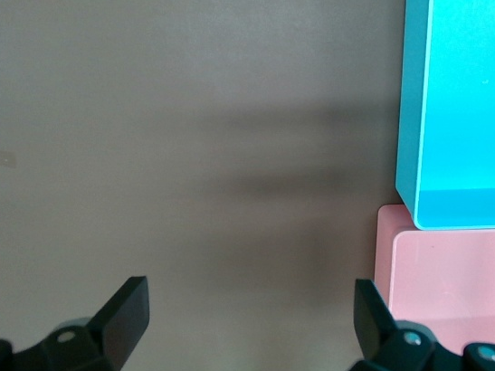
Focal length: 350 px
Q: To center the gripper on the blue bin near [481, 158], go left or right?
A: right
Q: In the robot's wrist image, does the tool tip move up or down to aim at the blue bin?
A: up
Q: How far does the hand have to reach forward to get level with the blue bin? Measure in mm. Just the number.
A: 328
